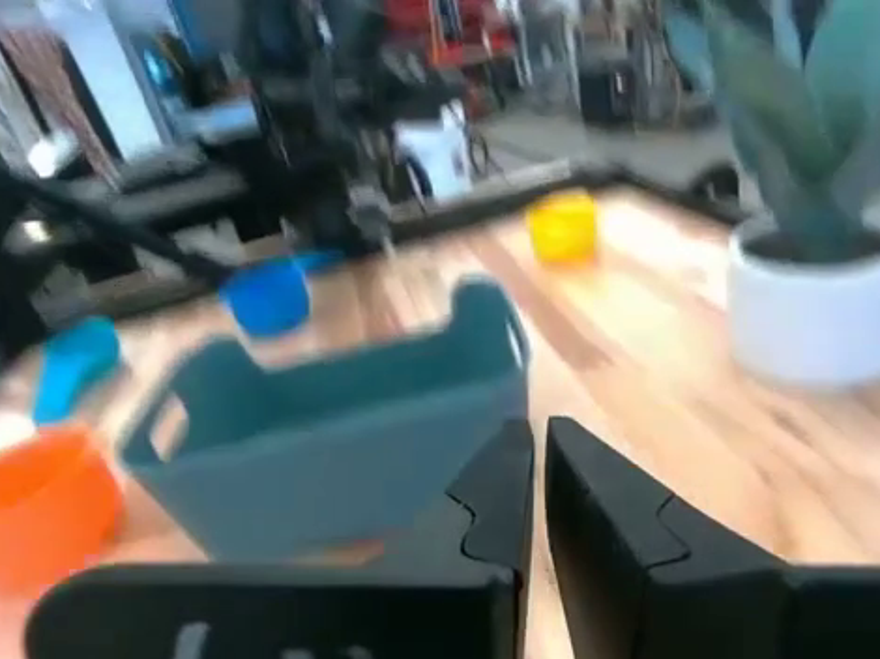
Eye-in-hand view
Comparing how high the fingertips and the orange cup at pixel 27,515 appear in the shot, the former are higher.
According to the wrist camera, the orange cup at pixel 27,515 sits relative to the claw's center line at 137mm down.
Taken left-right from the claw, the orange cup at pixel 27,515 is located 244mm left.
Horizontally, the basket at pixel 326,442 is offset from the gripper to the left.
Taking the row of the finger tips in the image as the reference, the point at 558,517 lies below it.
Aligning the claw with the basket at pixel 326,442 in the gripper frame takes 79mm left and 81mm down.
